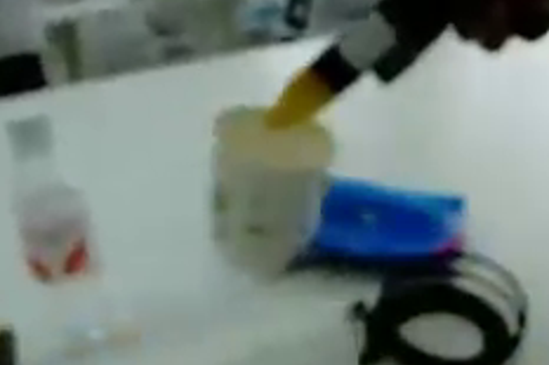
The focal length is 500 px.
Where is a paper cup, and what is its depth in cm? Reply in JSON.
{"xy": [269, 173], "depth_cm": 25.8}
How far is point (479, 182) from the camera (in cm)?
56.1
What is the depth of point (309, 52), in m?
1.32
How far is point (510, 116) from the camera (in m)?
0.77
